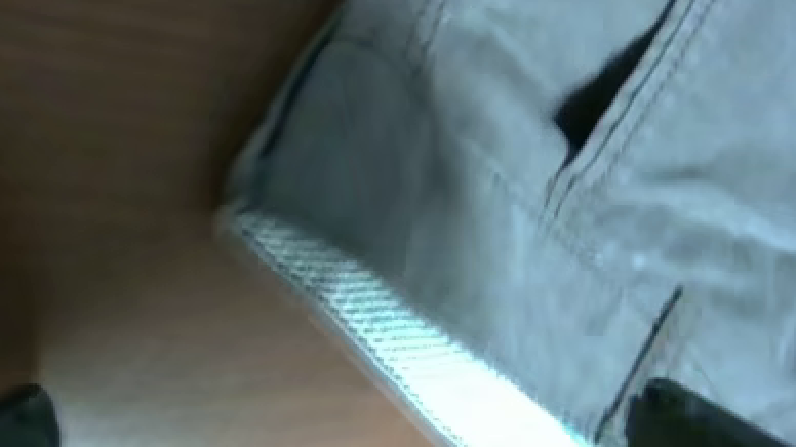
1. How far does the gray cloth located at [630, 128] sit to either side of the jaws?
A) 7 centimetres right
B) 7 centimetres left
A
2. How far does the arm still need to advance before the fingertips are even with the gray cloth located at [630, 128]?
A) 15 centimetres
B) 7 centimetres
B
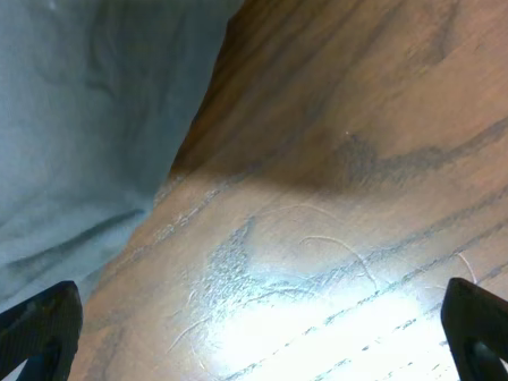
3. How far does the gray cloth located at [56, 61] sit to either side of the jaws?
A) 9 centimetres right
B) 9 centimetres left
B
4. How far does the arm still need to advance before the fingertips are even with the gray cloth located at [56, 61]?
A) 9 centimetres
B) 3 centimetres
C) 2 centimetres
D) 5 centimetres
A
